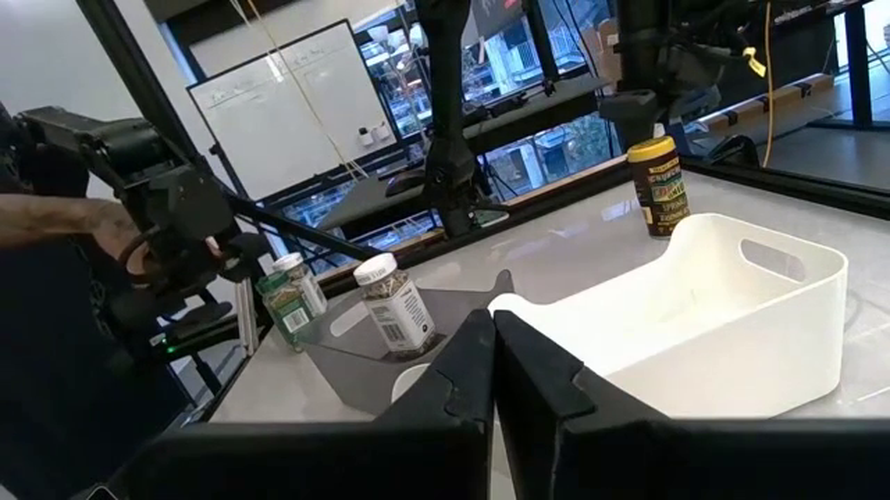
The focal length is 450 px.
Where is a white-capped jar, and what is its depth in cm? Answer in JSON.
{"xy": [397, 307], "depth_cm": 36.9}
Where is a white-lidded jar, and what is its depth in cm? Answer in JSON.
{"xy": [288, 264], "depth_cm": 59.1}
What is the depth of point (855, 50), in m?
2.723
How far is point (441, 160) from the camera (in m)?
0.700
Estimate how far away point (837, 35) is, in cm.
296.3
